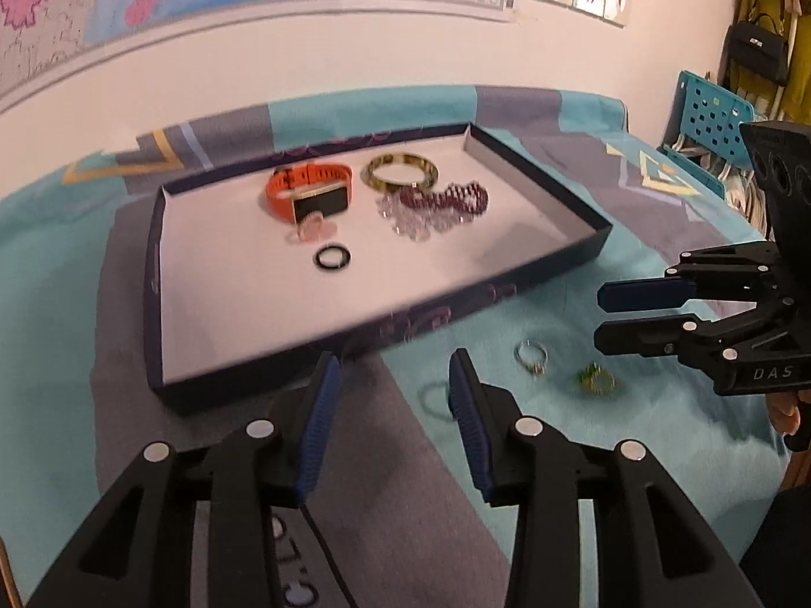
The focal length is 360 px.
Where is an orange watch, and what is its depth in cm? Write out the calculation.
Location: (329, 194)
Edges: (267, 200), (350, 183)
Size in the image = √((350 − 267)² + (200 − 183)²) = 85 px
Actual size ≈ 6.1 cm
Depth = focal length × actual size / size in the image = 360 × 6.1 / 85 = 25.8 cm
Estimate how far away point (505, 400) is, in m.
0.09
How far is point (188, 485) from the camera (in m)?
0.06
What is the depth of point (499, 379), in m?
0.17
